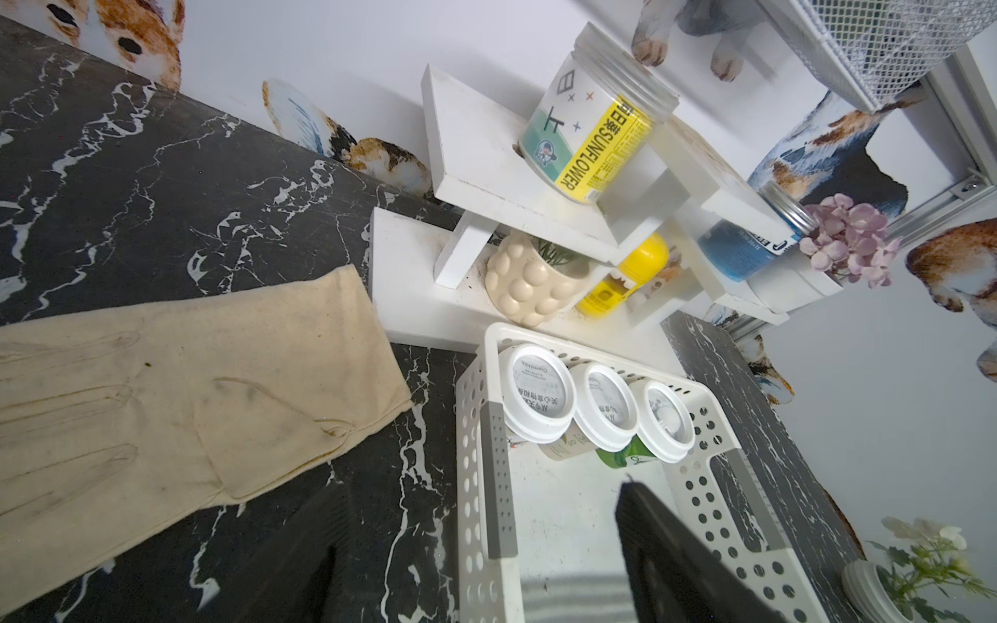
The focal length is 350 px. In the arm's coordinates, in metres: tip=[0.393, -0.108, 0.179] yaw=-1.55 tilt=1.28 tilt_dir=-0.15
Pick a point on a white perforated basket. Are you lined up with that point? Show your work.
White perforated basket: at (770, 572)
Going straight down, the gripper lands at: (343, 582)
Offset right in the picture ≈ 0.364 m
Offset up in the picture ≈ 0.023 m
Picture right, in the arm's axes = (cos(yaw), sin(yaw)) = (cos(-1.55), sin(-1.55)) = (0.021, -1.000)
Picture up, in the arm's axes = (-sin(yaw), cos(yaw)) = (1.000, 0.021)
Move = offset right · picture right + offset up · picture up = 0.364 · (0.021, -1.000) + 0.023 · (1.000, 0.021) = (0.031, -0.364) m
Target = tip + move = (0.393, -0.108) + (0.031, -0.364) = (0.424, -0.472) m
Length of the move = √(0.031² + (-0.364)²) = 0.365 m
Lined up (within 0.02 m)? 0.365 ≥ 0.02, so no
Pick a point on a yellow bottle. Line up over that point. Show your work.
Yellow bottle: at (645, 262)
Going straight down, the gripper lands at: (343, 582)
Offset right in the picture ≈ 0.239 m
Offset up in the picture ≈ 0.285 m
Picture right, in the arm's axes = (cos(yaw), sin(yaw)) = (cos(-1.55), sin(-1.55)) = (0.021, -1.000)
Picture up, in the arm's axes = (-sin(yaw), cos(yaw)) = (1.000, 0.021)
Move = offset right · picture right + offset up · picture up = 0.239 · (0.021, -1.000) + 0.285 · (1.000, 0.021) = (0.290, -0.233) m
Target = tip + move = (0.393, -0.108) + (0.290, -0.233) = (0.683, -0.341) m
Length of the move = √(0.290² + (-0.233)²) = 0.372 m
Already lined up (within 0.02 m)? 0.372 ≥ 0.02, so no
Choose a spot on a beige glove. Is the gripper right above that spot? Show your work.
Beige glove: at (167, 407)
Going straight down, the gripper lands at: (343, 582)
Offset right in the picture ≈ -0.117 m
Offset up in the picture ≈ 0.064 m
Picture right, in the arm's axes = (cos(yaw), sin(yaw)) = (cos(-1.55), sin(-1.55)) = (0.021, -1.000)
Picture up, in the arm's axes = (-sin(yaw), cos(yaw)) = (1.000, 0.021)
Move = offset right · picture right + offset up · picture up = -0.117 · (0.021, -1.000) + 0.064 · (1.000, 0.021) = (0.062, 0.118) m
Target = tip + move = (0.393, -0.108) + (0.062, 0.118) = (0.455, 0.010) m
Length of the move = √(0.062² + 0.118²) = 0.133 m
Lined up (within 0.02 m)? 0.133 ≥ 0.02, so no
